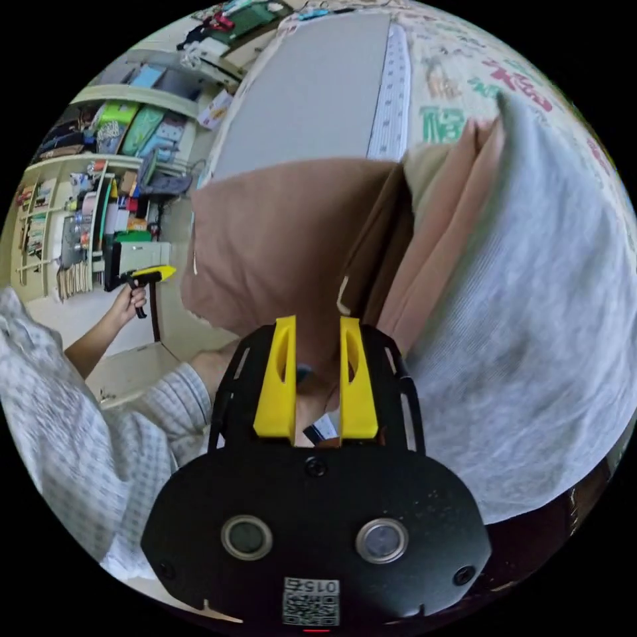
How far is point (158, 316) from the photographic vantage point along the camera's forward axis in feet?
6.171

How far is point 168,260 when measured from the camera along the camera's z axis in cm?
144.7

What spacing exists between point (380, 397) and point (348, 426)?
1.8cm

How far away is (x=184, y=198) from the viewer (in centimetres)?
118.2

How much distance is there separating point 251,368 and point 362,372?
51 millimetres

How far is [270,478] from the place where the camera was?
4.1 centimetres

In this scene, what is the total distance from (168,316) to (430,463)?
2.395 metres

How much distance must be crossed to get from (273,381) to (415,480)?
0.065 meters

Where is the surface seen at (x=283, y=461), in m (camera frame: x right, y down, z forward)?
(-0.011, 0.040, 0.045)

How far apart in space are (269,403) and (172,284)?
2.093 metres

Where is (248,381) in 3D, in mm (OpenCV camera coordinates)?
(-31, 25, 76)

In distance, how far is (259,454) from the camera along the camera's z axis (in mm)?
47

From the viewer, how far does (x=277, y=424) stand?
0.061 meters

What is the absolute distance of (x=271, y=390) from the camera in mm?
72

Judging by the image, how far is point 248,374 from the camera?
0.079 meters

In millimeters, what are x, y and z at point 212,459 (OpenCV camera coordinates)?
(-34, 42, 44)

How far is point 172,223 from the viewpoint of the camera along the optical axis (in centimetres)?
134.3
